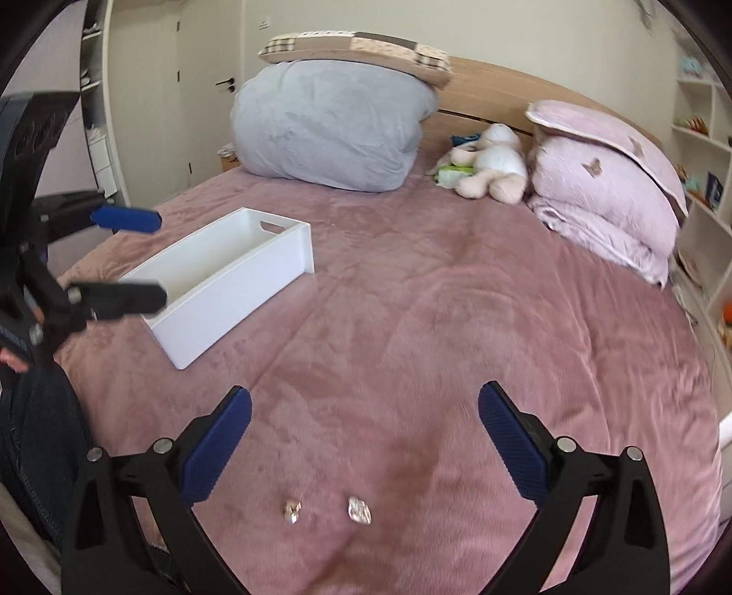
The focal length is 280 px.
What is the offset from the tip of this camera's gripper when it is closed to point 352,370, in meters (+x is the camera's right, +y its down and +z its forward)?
(-0.017, 0.041, 0.195)

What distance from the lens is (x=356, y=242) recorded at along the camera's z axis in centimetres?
55.5

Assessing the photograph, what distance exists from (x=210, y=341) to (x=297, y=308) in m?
0.141

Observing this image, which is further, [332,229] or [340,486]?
[332,229]

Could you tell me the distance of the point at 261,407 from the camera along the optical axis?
29.2 cm

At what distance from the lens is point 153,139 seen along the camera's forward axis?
157.5cm

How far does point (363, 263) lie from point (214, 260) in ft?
0.940

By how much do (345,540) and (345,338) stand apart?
9.58 inches

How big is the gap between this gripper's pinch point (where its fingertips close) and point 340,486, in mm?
169

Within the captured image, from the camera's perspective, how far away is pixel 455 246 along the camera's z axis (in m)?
0.518

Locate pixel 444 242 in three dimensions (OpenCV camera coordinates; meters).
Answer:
(0.154, -0.122, 0.532)

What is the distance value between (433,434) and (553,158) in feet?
2.516

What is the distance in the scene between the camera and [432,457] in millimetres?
238

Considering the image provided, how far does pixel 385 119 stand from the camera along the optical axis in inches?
22.55

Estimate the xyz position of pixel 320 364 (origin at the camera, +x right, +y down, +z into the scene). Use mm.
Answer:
(-55, 72, 332)

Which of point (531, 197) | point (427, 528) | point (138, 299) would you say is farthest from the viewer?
point (531, 197)

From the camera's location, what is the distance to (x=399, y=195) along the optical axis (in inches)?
29.95

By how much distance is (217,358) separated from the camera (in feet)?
1.119

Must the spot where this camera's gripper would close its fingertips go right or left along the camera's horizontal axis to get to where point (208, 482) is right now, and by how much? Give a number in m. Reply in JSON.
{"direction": "left", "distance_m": 0.050}

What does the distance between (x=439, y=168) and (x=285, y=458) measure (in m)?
0.969

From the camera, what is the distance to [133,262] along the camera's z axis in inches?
18.89

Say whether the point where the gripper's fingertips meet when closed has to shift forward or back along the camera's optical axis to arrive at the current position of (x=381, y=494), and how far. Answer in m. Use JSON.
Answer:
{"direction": "forward", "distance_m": 0.090}

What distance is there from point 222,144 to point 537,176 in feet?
7.141

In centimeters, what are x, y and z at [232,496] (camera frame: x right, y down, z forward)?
(-13.4, 19.3, 21.1)

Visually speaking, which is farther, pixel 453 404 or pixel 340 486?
pixel 453 404

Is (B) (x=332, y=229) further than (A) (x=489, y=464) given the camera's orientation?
Yes

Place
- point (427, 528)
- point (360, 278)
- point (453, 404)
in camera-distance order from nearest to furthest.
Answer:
point (427, 528) < point (453, 404) < point (360, 278)
